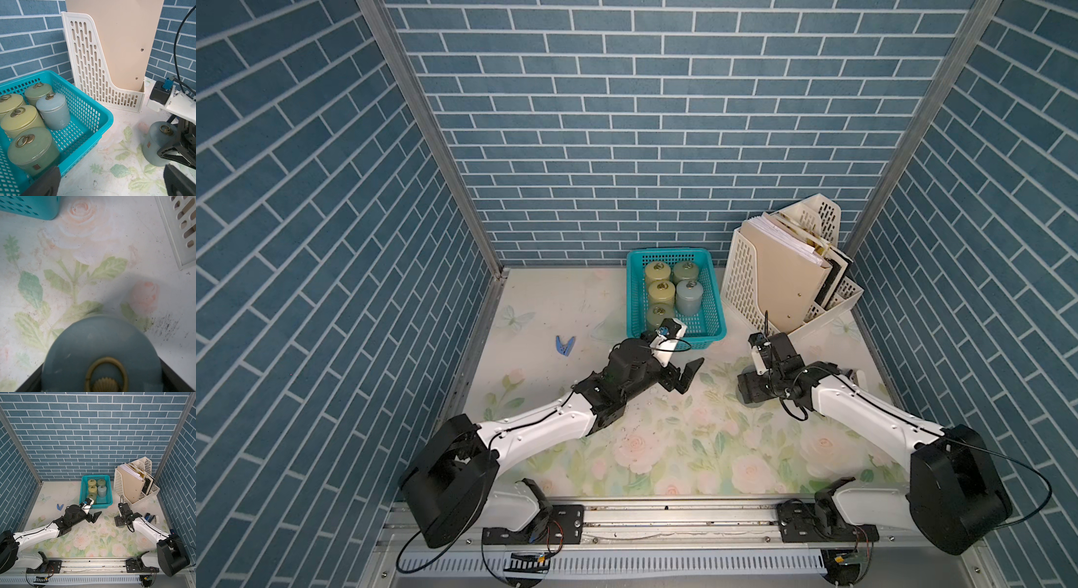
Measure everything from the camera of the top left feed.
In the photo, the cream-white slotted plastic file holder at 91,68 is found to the left of the gripper.
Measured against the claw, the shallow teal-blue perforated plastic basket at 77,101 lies left.
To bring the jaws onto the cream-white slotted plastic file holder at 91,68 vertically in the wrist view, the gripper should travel 2.6 cm up.
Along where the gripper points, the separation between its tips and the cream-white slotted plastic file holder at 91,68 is 30.3 cm.
